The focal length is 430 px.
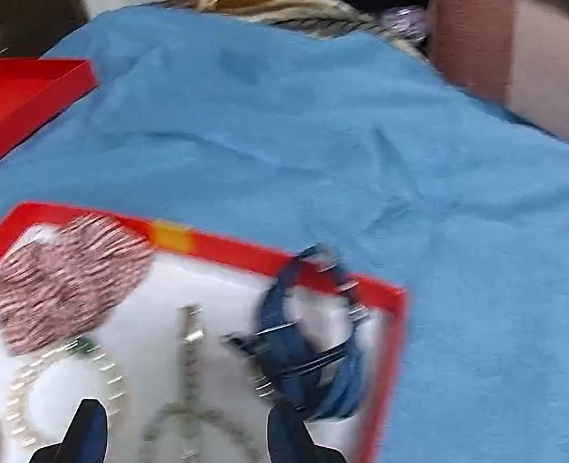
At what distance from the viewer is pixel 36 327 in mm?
193

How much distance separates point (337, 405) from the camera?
0.552ft

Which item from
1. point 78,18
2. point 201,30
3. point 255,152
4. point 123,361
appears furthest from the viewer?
point 78,18

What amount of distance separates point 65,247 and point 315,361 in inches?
6.04

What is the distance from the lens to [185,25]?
49.3 centimetres

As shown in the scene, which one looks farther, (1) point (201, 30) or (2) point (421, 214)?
(1) point (201, 30)

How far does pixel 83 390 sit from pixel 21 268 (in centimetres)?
7.9

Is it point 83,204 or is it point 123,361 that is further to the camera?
point 83,204

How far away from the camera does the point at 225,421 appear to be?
0.180 metres

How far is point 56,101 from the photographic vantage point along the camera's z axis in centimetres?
40.5

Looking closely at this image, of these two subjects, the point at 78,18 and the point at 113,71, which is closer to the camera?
the point at 113,71

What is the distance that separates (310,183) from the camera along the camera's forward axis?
1.014 feet

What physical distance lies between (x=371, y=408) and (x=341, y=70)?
0.348 metres

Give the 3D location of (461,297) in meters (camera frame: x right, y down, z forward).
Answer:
(0.110, 0.035, 0.241)

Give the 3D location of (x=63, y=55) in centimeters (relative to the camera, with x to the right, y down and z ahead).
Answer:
(-29.5, -26.6, 51.0)

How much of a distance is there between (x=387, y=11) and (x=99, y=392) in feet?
1.821

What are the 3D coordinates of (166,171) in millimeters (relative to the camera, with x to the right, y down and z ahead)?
(-90, -48, 319)

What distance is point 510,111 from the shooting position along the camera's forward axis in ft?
1.460

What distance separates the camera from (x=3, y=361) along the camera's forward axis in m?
0.194

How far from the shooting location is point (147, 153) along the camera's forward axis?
333 millimetres

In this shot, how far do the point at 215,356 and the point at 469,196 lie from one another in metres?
0.225

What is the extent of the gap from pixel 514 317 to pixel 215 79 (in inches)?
14.02

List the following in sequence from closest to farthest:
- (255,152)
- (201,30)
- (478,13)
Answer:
(255,152), (478,13), (201,30)
